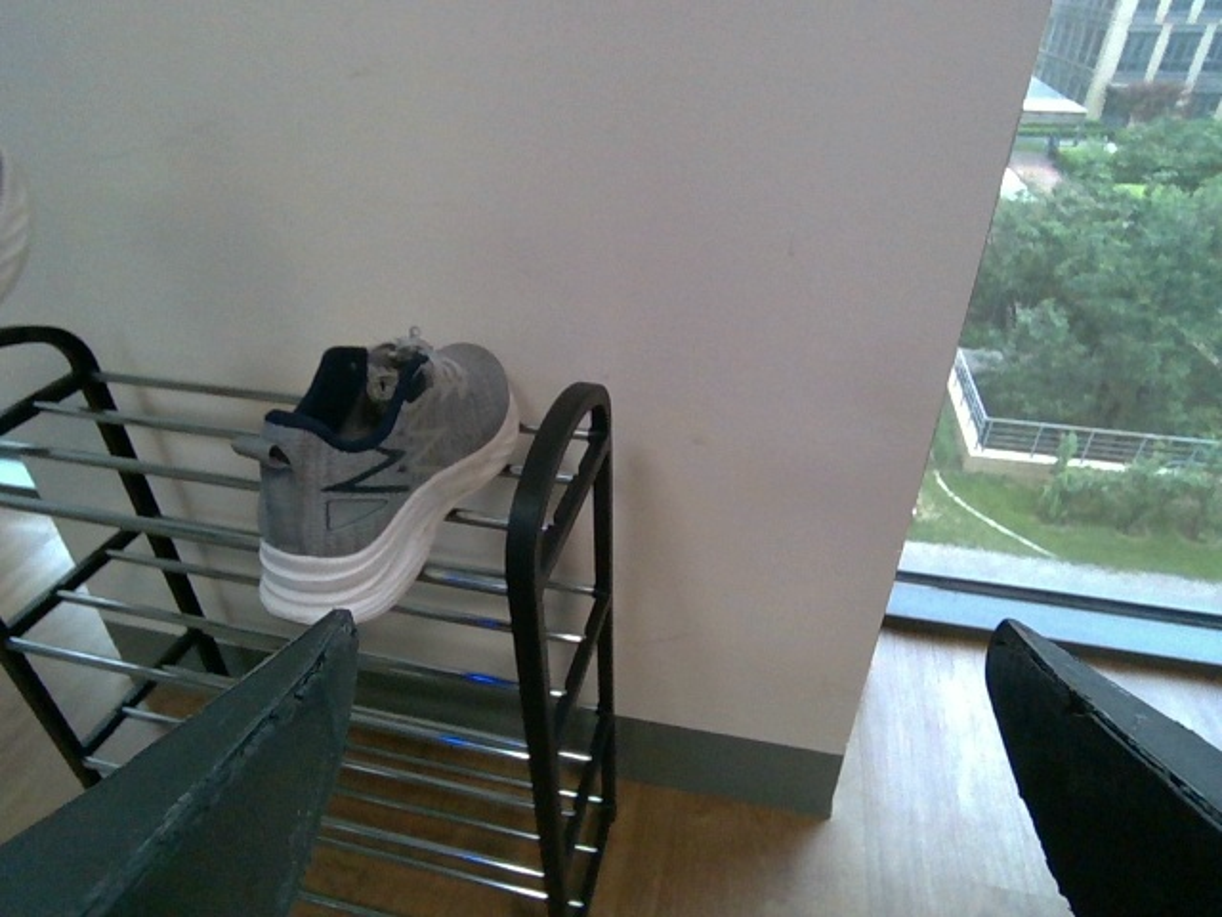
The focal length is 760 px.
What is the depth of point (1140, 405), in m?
0.971
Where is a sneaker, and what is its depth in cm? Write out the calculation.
Location: (401, 428)
Endpoints: (301, 402), (432, 535)
Size in the image = sqrt((432 - 301)^2 + (535 - 402)^2) = 187 px
Actual size: about 10.8 cm
Distance from the camera = focal length * actual size / size in the image = 760 * 10.8 / 187 = 43.9 cm
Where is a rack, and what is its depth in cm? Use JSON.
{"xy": [472, 801], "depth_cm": 89.4}
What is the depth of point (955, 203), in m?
0.460
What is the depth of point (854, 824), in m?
0.874
